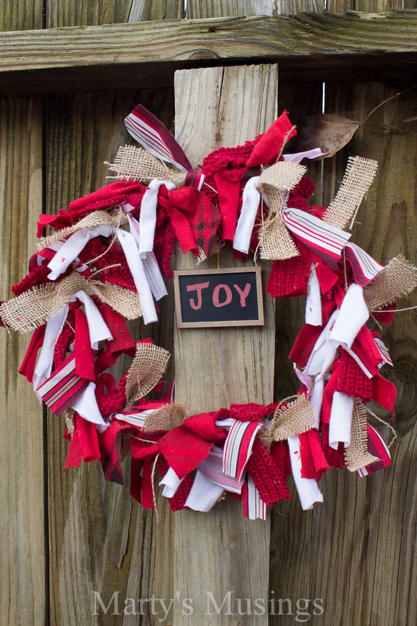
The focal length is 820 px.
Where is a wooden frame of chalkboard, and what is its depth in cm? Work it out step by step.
Pixel: (218, 297)
Opposite edges: (175, 298), (261, 296)
Size in pixels = √((261 − 175)² + (298 − 296)²) = 86 px
Physical size ≈ 11.7 cm
Distance from the camera = focal length × physical size ÷ size in pixels = 820 × 11.7 ÷ 86 = 111.6 cm
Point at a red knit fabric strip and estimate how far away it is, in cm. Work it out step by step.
Pixel: (266, 474)
Opposite edges: (253, 442), (277, 500)
Size in pixels = √((277 − 253)² + (500 − 442)²) = 63 px
Physical size ≈ 8.3 cm
Distance from the camera = focal length × physical size ÷ size in pixels = 820 × 8.3 ÷ 63 = 108.0 cm
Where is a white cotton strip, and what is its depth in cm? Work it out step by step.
Pixel: (138, 276)
Opposite edges: (120, 228), (153, 321)
Size in pixels = √((153 − 120)² + (321 − 228)²) = 99 px
Physical size ≈ 13.2 cm
Distance from the camera = focal length × physical size ÷ size in pixels = 820 × 13.2 ÷ 99 = 109.3 cm
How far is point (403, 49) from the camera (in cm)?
110.1
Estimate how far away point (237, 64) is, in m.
1.151
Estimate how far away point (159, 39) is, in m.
1.139
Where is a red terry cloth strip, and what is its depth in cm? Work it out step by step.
Pixel: (83, 348)
Opposite edges: (79, 308), (89, 379)
Size in pixels = √((89 − 79)² + (379 − 308)²) = 72 px
Physical size ≈ 9.8 cm
Distance from the camera = focal length × physical size ÷ size in pixels = 820 × 9.8 ÷ 72 = 111.6 cm
